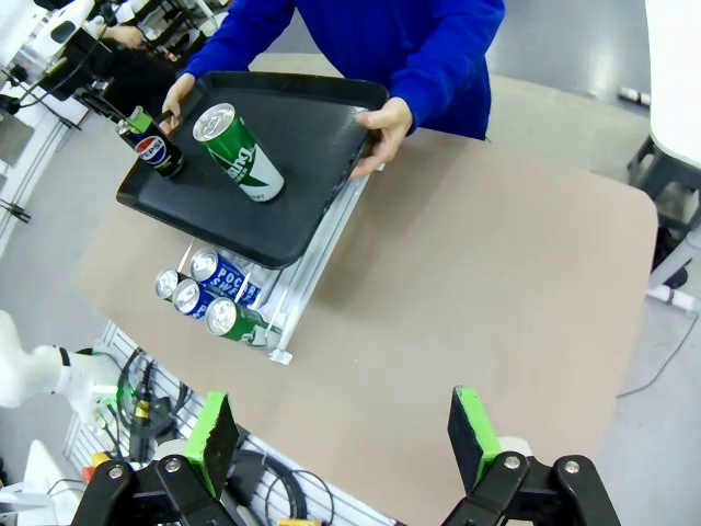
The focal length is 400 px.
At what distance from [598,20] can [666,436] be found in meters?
2.22

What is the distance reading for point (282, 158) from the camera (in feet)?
1.75

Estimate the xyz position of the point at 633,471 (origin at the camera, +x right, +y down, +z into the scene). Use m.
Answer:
(1.018, 0.715, 1.047)

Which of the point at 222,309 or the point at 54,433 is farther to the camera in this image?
the point at 54,433

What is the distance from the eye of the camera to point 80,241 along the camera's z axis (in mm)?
2385

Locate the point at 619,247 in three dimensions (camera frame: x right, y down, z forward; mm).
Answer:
(397, -39, 497)

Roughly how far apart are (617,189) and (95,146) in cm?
356.2

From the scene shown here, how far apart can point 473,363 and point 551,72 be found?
6.024 ft

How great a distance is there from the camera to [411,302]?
0.58m

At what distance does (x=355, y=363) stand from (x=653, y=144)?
1491 millimetres

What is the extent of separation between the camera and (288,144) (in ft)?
1.77

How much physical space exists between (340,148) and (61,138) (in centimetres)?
417.0

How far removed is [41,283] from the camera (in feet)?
8.03

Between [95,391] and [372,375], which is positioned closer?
[372,375]

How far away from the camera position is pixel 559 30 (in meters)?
1.74

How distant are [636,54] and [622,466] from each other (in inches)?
80.65

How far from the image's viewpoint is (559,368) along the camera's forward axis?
0.48 meters

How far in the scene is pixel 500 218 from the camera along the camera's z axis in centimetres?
57.5

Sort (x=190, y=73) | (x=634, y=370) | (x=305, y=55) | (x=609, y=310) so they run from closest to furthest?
(x=609, y=310) < (x=190, y=73) < (x=634, y=370) < (x=305, y=55)

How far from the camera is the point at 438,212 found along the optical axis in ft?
2.00

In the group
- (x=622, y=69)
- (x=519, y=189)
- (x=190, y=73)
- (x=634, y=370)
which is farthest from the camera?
(x=622, y=69)

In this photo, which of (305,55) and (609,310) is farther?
(305,55)

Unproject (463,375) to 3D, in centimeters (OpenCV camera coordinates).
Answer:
(15.4, 14.0, 51.9)
